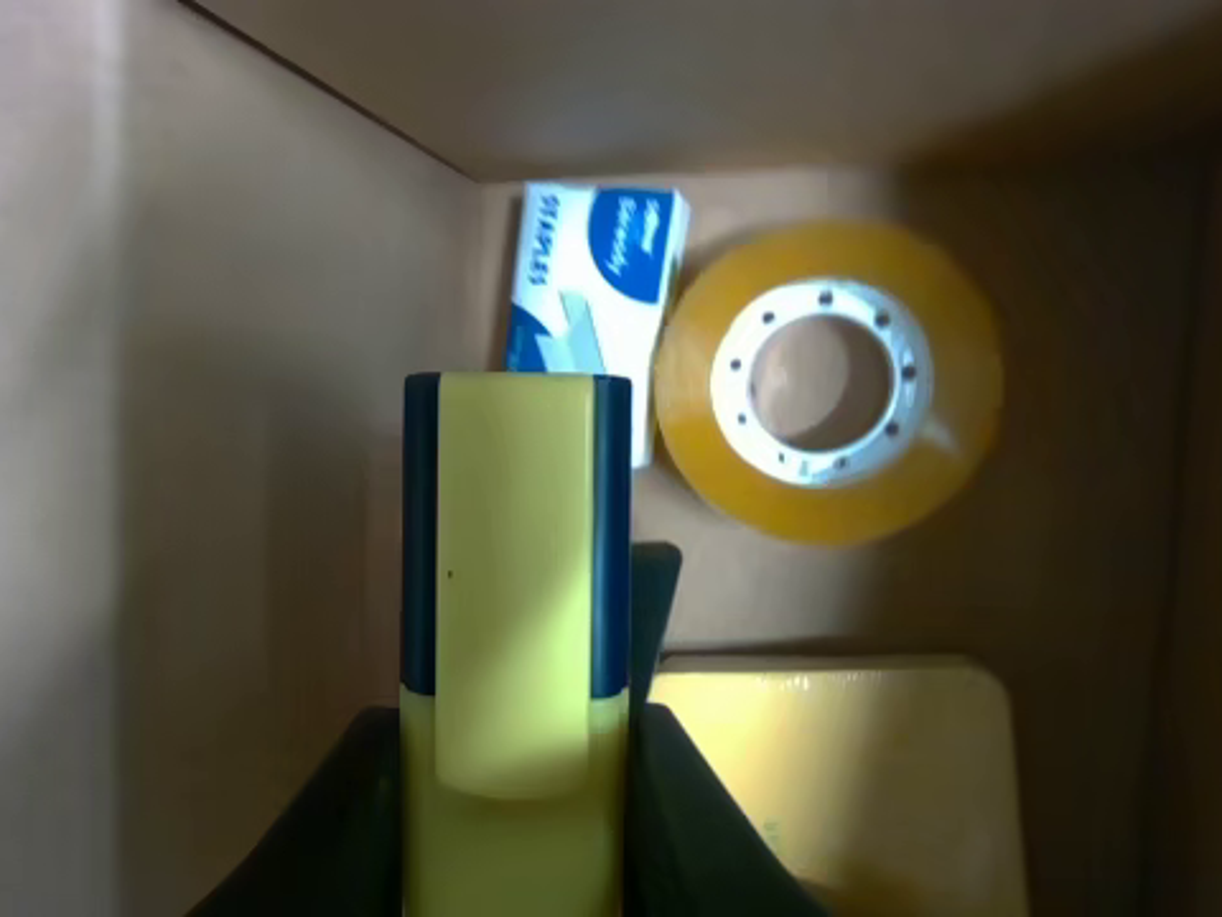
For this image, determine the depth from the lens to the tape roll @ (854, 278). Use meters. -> Roughly 0.146 meters from the viewpoint.
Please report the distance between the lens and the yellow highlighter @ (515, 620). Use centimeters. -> About 7.6 centimeters from the camera.
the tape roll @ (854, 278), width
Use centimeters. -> 5.8 centimeters or so.
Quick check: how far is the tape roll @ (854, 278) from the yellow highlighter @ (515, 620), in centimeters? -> They're about 10.3 centimeters apart.
